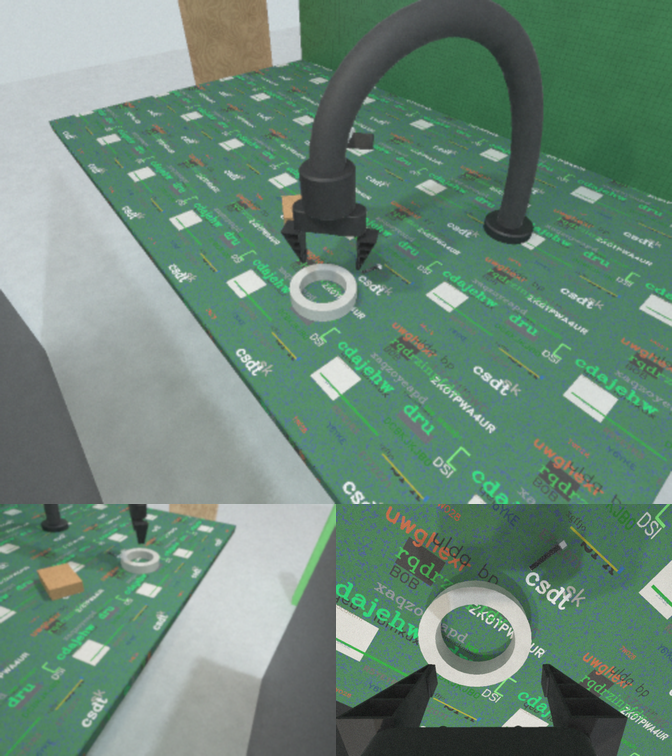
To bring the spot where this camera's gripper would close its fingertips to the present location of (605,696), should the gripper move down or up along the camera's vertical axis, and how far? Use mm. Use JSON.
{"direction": "down", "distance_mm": 51}

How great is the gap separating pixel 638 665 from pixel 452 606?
0.728ft

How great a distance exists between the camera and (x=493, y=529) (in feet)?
0.636

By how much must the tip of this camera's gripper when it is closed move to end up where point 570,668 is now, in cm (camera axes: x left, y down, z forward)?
(-8.9, 1.3, 9.4)

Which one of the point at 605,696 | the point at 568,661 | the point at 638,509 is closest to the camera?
the point at 638,509

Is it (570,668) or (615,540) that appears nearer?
(615,540)

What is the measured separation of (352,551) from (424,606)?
76 millimetres

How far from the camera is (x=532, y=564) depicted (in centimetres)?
20.8

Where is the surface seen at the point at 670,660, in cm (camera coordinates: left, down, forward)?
(-19.5, 3.5, 26.1)

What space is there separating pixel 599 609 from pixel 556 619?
45mm

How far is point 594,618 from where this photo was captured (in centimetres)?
23.4

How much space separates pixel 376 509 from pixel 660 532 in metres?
0.246

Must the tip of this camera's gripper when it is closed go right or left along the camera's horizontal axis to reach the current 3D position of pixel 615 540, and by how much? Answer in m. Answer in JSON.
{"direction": "right", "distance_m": 0.111}

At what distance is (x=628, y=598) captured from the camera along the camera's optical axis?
226mm

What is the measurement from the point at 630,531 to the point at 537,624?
0.118m

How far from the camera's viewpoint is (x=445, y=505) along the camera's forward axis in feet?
0.605

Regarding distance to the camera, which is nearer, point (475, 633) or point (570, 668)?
point (475, 633)

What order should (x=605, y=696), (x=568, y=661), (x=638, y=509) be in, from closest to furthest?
(x=638, y=509)
(x=568, y=661)
(x=605, y=696)

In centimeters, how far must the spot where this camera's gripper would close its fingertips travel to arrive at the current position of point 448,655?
8.2

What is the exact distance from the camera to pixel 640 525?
0.197 m

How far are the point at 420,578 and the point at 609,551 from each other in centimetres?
17.7

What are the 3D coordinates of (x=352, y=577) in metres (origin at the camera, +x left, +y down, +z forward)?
(0.139, -0.049, 0.206)

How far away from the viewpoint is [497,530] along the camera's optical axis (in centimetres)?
19.4

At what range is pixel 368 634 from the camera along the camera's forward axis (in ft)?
0.759

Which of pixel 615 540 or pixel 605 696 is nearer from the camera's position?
pixel 615 540

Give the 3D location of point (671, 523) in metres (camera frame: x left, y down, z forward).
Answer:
(-0.148, -0.094, 0.197)

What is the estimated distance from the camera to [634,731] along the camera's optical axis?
1.019 feet
